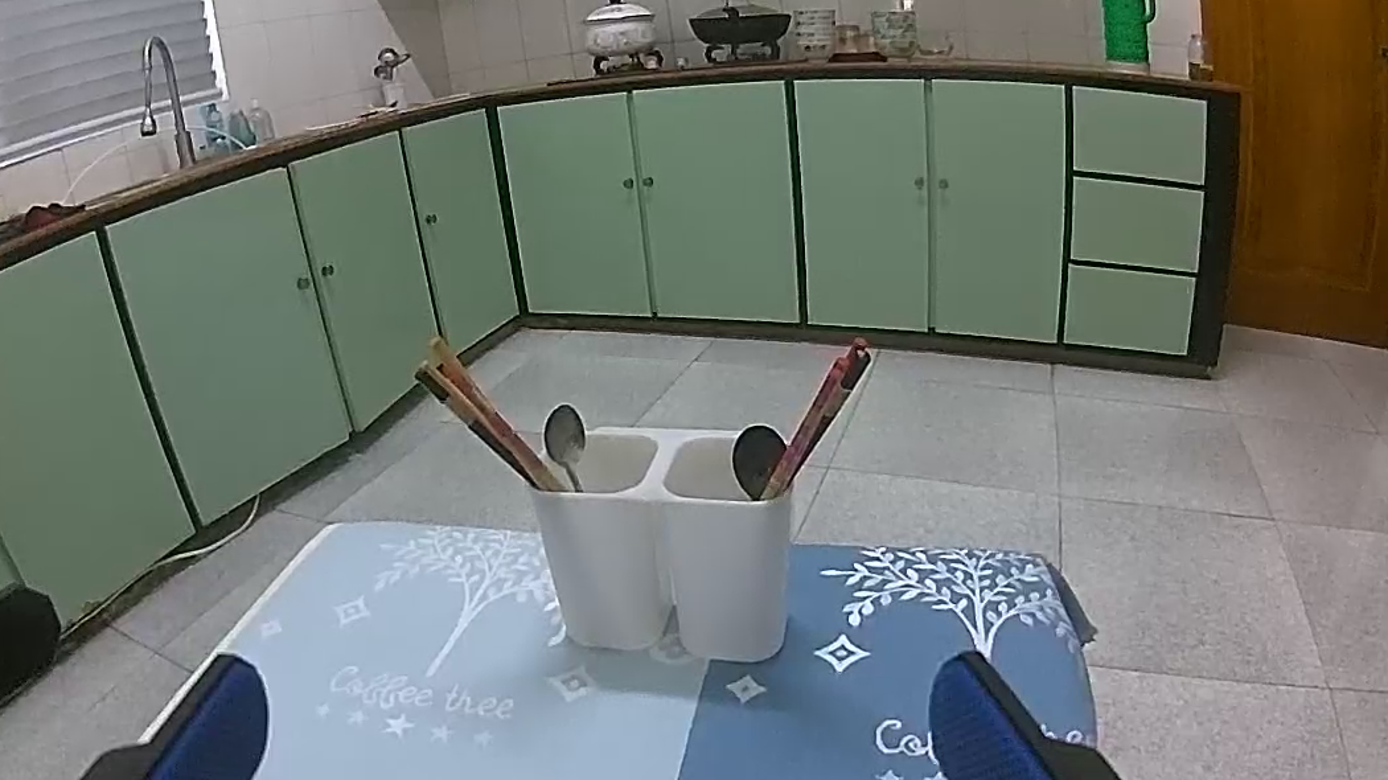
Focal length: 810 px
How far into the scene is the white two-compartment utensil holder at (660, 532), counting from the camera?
44.4 centimeters

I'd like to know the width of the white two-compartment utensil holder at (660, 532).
14.0 centimeters

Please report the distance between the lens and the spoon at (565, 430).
49.4 centimeters

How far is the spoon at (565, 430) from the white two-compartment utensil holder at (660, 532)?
9.3 centimeters

